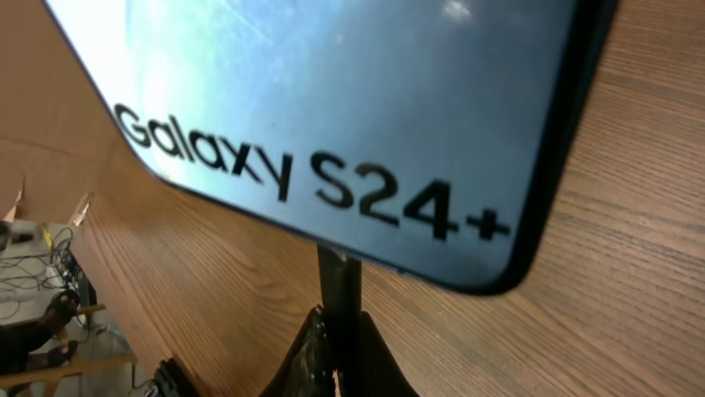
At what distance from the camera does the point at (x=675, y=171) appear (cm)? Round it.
Around 29 cm
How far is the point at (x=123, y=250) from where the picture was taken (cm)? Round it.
Around 65 cm
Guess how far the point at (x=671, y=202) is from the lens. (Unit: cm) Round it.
Around 29 cm
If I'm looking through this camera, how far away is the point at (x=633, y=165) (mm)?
Around 302 mm
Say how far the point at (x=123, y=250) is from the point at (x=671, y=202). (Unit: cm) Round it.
Around 77 cm
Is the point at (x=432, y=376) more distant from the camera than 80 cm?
No
